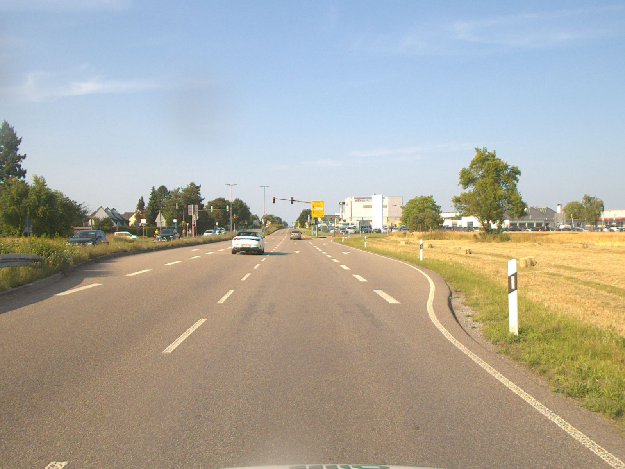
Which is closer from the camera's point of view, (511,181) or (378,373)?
(378,373)

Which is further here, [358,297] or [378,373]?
[358,297]

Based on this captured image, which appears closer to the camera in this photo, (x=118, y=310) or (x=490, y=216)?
(x=118, y=310)

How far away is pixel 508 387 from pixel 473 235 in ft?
204

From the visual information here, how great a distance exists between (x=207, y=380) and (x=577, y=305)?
37.9 feet

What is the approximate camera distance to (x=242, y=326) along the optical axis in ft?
32.5

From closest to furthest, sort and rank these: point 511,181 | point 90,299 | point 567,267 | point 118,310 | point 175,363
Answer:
point 175,363, point 118,310, point 90,299, point 567,267, point 511,181

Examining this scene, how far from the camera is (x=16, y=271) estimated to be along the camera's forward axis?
586 inches

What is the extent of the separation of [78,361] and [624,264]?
27484 mm

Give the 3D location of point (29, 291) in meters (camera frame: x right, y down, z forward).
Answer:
(-6.38, 1.22, 14.15)

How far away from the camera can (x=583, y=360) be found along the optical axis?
7.62m

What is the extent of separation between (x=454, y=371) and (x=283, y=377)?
191 centimetres

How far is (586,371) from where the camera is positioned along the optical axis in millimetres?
6963

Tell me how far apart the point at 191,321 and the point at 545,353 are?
5401mm

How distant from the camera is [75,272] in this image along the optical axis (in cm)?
2107

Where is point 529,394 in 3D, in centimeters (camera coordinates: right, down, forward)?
(207, 146, 605)

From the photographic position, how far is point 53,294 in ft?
46.1

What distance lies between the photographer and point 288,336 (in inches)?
356

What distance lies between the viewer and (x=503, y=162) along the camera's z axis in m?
63.8

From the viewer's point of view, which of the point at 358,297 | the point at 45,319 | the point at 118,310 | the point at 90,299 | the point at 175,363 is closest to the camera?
the point at 175,363

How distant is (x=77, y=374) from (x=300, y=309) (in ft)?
20.0

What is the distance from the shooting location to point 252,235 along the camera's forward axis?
37.9m

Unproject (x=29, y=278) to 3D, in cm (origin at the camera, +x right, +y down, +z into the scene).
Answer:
(-653, 98, 1449)
